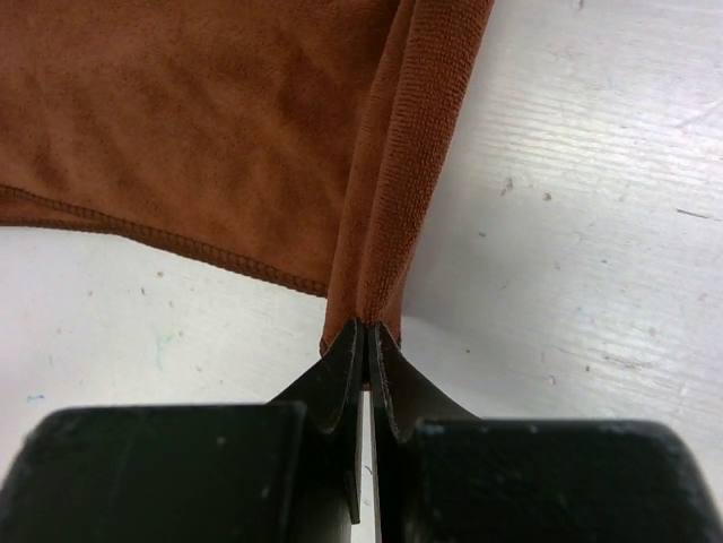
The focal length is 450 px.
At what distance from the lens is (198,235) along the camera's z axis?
0.689ft

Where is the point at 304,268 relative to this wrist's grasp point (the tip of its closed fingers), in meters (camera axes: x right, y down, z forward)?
(-0.028, -0.022, 0.049)

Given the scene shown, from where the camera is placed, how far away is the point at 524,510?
30mm

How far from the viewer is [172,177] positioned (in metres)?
0.204

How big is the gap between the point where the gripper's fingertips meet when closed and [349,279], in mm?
23

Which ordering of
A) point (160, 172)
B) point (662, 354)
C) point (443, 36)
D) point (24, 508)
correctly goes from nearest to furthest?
1. point (24, 508)
2. point (443, 36)
3. point (662, 354)
4. point (160, 172)

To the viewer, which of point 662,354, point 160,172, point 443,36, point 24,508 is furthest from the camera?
point 160,172

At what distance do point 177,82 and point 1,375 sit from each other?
0.230 metres

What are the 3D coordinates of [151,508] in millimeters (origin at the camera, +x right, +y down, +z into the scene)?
(-15, 16, 30)

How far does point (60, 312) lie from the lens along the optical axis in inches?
10.03

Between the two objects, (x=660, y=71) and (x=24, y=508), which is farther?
(x=660, y=71)

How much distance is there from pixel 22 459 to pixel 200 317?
0.202 meters

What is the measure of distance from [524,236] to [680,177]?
56mm

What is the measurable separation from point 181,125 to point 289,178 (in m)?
0.056

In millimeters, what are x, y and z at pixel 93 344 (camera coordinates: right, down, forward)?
(-159, 38, 251)

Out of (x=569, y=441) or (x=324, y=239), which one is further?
(x=324, y=239)

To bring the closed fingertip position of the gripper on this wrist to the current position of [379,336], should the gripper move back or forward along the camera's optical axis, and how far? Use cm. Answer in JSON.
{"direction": "back", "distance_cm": 2.4}

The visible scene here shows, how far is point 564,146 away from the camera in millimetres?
163

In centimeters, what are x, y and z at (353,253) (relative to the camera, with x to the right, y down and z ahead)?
(-0.6, -0.9, 16.2)

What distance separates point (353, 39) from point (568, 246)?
0.114 metres

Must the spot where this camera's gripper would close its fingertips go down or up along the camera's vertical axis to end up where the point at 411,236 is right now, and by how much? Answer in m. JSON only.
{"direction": "up", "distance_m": 0.032}

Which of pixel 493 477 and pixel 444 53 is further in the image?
pixel 444 53

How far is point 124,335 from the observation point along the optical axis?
243 millimetres

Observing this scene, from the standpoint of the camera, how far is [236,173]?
194 millimetres

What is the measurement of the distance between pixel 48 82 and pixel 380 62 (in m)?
0.164

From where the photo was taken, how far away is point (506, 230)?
174mm

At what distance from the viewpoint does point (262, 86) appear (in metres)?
0.180
